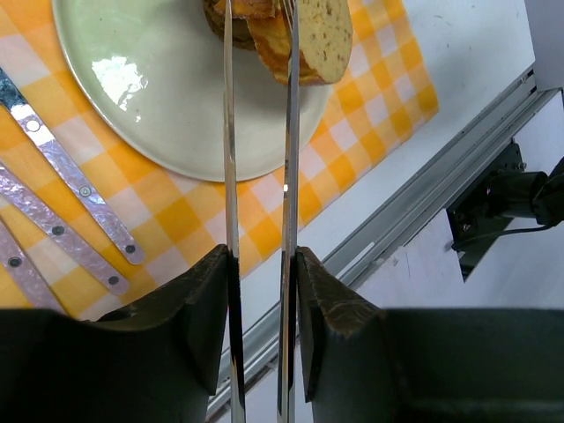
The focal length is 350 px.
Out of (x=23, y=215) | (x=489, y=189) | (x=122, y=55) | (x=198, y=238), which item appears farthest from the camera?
(x=489, y=189)

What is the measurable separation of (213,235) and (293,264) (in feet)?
0.44

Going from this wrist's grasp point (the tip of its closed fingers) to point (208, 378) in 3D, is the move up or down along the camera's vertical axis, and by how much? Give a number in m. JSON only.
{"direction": "down", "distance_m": 0.035}

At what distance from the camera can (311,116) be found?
0.30m

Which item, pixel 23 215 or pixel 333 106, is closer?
pixel 23 215

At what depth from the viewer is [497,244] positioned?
53.3 centimetres

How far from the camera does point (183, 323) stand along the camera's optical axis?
80mm

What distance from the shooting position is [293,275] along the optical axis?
142 millimetres

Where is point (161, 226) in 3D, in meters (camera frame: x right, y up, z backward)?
(-0.080, -0.008, -0.243)

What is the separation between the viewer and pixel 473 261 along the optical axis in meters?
0.50

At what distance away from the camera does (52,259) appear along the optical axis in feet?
0.69

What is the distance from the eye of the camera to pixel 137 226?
0.771 ft

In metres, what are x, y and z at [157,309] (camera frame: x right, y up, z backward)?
(-0.027, -0.022, -0.080)

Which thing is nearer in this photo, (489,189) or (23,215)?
(23,215)

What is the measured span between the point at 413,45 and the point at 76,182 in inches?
13.93

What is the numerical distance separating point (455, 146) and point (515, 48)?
220 millimetres

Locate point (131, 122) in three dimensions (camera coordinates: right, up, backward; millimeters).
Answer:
(-94, 61, -226)

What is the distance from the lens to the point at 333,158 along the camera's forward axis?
0.32 metres

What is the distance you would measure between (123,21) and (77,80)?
5.2cm

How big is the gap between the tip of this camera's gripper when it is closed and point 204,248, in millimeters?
121

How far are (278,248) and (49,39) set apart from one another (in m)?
0.21

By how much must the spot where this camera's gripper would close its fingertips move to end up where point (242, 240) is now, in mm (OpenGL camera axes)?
(-20, -3, -125)

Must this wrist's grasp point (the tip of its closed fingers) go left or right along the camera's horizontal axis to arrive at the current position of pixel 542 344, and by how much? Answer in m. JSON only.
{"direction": "right", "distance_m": 0.030}

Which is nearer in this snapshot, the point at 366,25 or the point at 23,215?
the point at 23,215

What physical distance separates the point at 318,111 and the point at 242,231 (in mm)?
127

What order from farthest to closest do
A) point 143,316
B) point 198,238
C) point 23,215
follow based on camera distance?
point 198,238 → point 23,215 → point 143,316

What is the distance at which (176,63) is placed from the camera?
0.791ft
